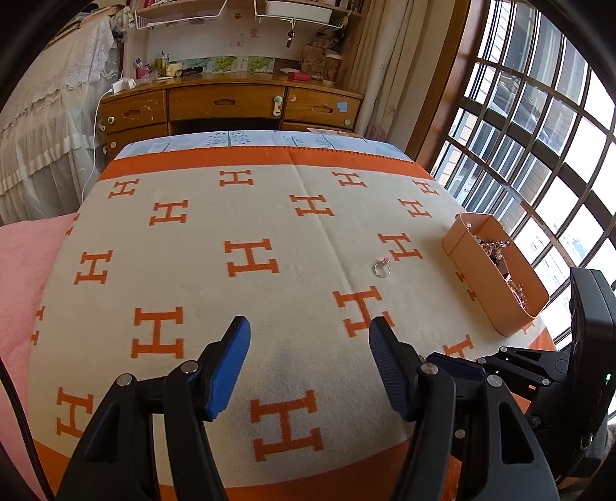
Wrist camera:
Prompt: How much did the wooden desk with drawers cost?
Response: I can't tell the desk's price from a photo.

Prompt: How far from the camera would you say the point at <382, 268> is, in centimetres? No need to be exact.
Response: 24 cm

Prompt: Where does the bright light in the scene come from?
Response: The window on the right.

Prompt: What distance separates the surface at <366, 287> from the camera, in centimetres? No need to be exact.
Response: 22 cm

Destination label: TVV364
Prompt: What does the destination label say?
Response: TVV364

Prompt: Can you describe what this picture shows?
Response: Dark gripper fingers with blue pads are held over a cream cloth patterned with orange H shapes, with an open bin of items on the right, a wooden desk behind and a large barred window letting in daylight.

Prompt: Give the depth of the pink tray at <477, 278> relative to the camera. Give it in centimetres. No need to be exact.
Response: 24 cm

